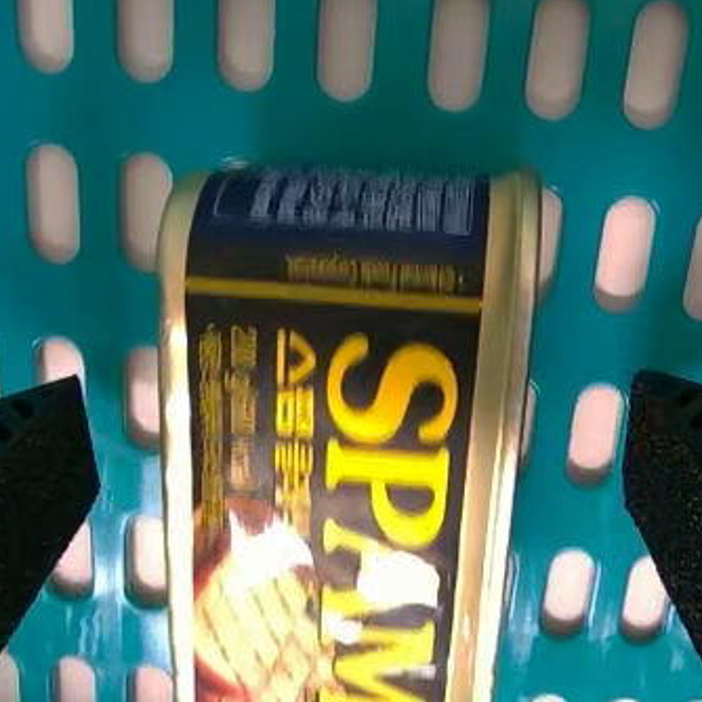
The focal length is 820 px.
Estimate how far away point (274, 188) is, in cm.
11.6
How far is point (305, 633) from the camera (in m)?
0.12
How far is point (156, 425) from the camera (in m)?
0.17
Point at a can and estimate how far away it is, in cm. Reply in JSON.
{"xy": [349, 310], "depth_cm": 10.9}
